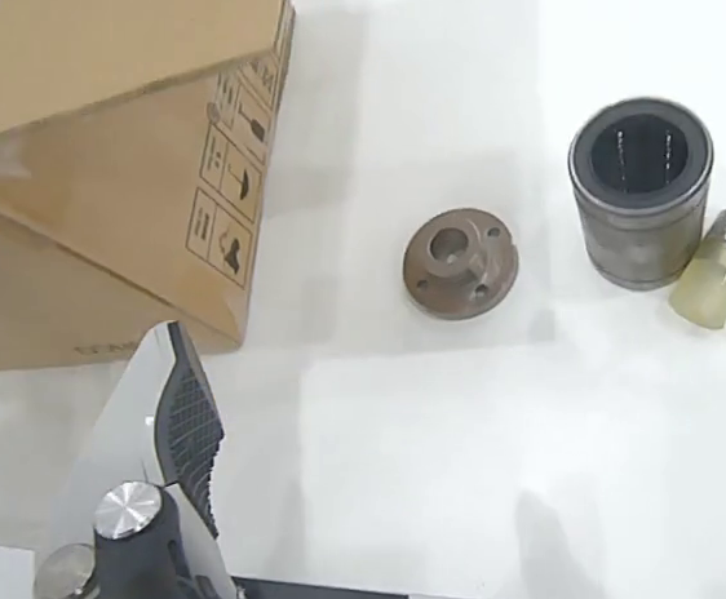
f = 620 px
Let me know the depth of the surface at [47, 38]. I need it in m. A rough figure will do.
0.20 metres

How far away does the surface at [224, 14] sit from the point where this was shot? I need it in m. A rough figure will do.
0.16 metres

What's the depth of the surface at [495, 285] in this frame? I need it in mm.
275 millimetres

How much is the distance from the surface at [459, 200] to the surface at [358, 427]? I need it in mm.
117 millimetres

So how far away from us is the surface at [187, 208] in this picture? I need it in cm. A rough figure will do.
30 centimetres

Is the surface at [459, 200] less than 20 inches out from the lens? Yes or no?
yes

